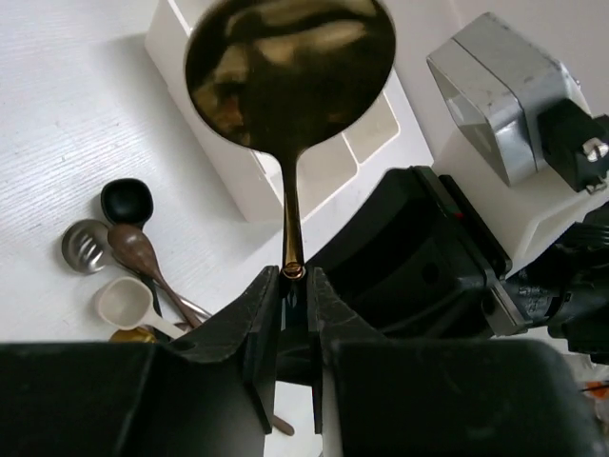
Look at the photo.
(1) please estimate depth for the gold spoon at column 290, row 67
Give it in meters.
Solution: 0.131 meters
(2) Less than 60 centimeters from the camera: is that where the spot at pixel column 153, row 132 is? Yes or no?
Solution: Yes
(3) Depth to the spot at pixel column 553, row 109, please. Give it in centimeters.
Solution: 10.5 centimeters
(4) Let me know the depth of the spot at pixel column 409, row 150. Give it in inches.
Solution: 30.0 inches
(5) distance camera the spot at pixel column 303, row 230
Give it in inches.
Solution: 20.9 inches
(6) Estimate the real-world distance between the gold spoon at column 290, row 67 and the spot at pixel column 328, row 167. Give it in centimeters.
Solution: 37.5 centimeters
